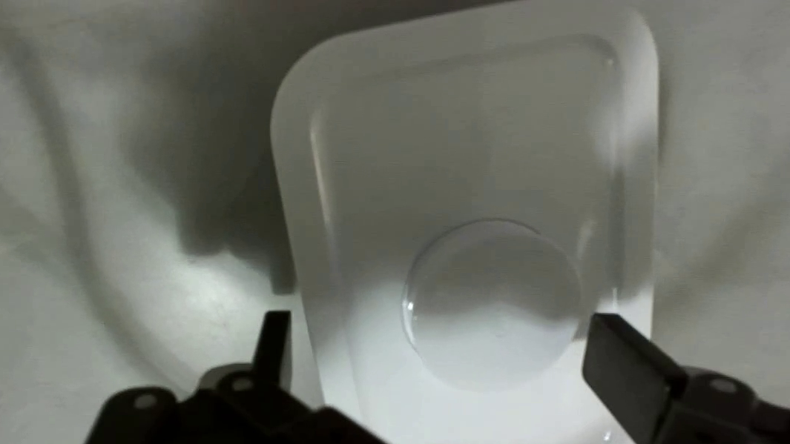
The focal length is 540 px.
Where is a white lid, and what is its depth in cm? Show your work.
Location: (475, 193)
Endpoints: (285, 220), (653, 229)
Size in pixels = sqrt((653 - 285)**2 + (229 - 220)**2) = 368 px
True size ~ 12.7 cm
Distance = focal length * true size / size in pixels = 540 * 12.7 / 368 = 18.6 cm
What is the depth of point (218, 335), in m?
0.190
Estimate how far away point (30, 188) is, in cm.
16.6
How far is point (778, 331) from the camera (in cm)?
22.1
